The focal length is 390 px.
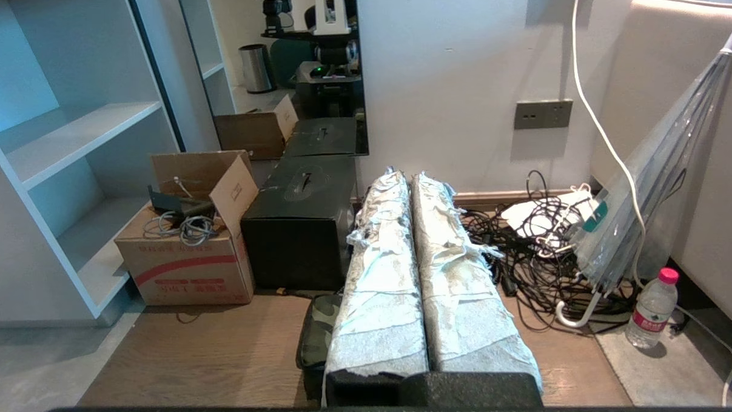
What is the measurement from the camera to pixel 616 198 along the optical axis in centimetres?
85.2

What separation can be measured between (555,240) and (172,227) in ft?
3.49

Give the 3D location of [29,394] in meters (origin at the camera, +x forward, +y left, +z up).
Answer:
(0.908, 0.773, -0.433)

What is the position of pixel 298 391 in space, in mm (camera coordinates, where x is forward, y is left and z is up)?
(858, 148, -409)

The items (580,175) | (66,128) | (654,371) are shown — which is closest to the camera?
(654,371)

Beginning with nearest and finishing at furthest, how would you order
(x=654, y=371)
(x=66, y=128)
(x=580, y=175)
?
(x=654, y=371) < (x=66, y=128) < (x=580, y=175)

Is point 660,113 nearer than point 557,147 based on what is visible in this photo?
Yes

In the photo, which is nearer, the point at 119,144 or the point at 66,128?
the point at 66,128

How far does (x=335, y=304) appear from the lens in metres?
0.83

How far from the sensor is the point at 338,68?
7.394 feet

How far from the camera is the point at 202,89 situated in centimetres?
122.6

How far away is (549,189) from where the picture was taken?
1.36 m

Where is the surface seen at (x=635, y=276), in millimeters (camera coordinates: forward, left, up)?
(860, -606, -159)

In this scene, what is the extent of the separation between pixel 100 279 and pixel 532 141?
4.407ft

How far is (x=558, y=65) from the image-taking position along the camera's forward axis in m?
1.15

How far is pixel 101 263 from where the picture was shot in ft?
3.65

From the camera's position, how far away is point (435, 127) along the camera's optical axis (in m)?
1.27

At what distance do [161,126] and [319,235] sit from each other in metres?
0.70

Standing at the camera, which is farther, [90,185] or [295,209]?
[90,185]

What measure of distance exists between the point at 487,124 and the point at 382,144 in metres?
0.34

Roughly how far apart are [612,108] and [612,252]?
1.759ft

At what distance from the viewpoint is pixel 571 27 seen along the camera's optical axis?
1099 millimetres

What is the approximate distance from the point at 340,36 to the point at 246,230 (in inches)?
58.32
